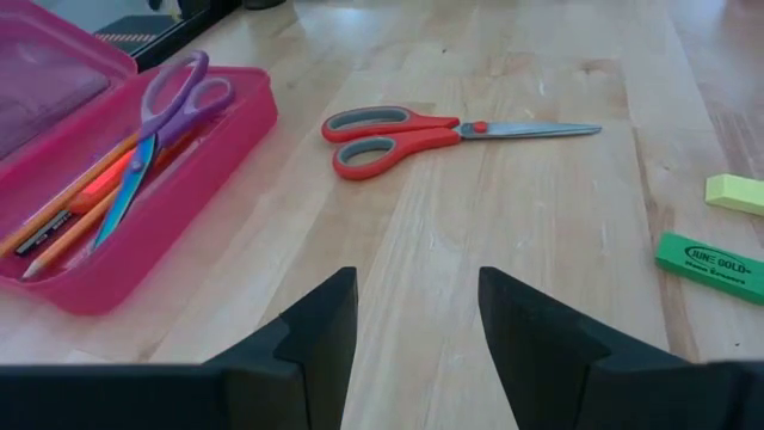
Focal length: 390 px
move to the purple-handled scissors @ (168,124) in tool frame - Left 167mm, up 24mm, forward 186mm
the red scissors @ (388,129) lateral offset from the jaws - Left 8mm
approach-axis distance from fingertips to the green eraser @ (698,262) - 66mm
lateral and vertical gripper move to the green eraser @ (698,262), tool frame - Right 137mm, down 25mm
